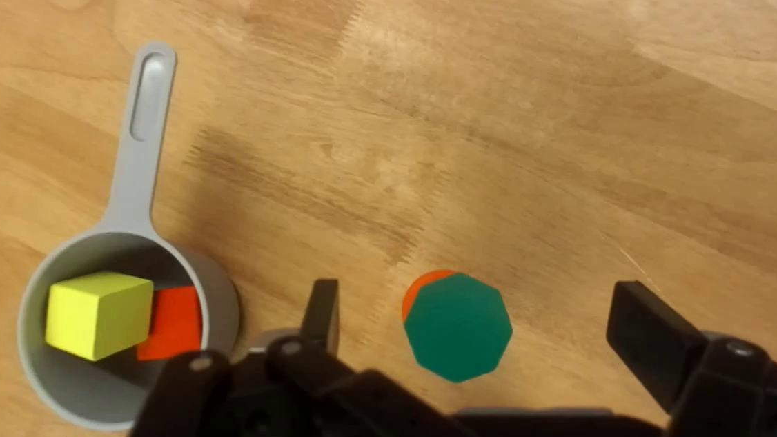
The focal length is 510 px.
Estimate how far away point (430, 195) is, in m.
0.268
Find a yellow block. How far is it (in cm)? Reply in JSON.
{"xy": [98, 315], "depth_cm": 21.6}
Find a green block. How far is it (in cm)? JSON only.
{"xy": [459, 328], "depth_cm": 18.2}
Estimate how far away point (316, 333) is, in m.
0.124
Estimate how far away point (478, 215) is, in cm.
26.6
